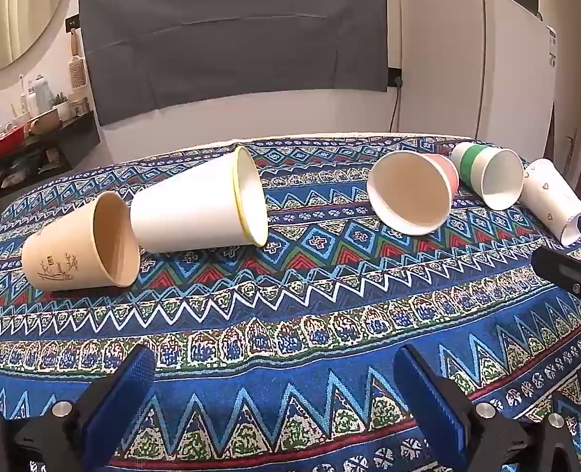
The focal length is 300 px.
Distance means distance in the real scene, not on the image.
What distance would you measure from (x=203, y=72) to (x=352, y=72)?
58.5 centimetres

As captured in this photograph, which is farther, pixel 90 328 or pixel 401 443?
pixel 90 328

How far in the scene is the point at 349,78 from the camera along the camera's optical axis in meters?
1.08

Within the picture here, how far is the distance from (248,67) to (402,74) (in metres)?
0.66

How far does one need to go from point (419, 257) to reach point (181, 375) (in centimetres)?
19.4

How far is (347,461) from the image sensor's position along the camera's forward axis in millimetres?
103

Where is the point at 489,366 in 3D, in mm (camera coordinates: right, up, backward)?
(123, -75, -137)

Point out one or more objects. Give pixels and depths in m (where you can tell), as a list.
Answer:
- tan cup (80, 249): 0.157 m
- green-striped cup (489, 176)
- white yellow-rimmed cup (196, 205): 0.186 m
- red-banded cup (412, 190): 0.243 m
- heart-print cup (554, 201)
- patterned tablecloth (273, 287): 0.198 m

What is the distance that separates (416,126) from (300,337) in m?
1.21

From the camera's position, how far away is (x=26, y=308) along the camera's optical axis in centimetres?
17.1

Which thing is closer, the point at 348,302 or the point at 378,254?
the point at 348,302

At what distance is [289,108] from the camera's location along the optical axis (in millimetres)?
1097

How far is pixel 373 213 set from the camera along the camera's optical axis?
0.28 metres

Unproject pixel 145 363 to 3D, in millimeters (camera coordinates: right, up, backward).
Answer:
(-53, -46, -92)

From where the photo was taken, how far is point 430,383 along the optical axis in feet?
0.25

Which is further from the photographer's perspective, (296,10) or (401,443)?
(296,10)

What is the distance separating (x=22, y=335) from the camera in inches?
5.85

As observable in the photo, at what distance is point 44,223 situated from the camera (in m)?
0.29
